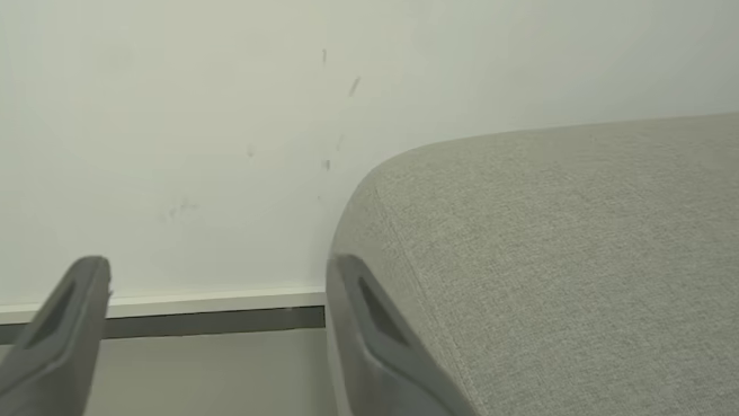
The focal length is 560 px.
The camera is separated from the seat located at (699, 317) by 29.7cm.
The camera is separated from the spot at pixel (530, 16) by 64.1cm.
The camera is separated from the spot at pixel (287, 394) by 68.5cm.
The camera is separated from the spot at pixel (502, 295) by 33.3cm.
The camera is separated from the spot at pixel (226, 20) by 57.8cm.
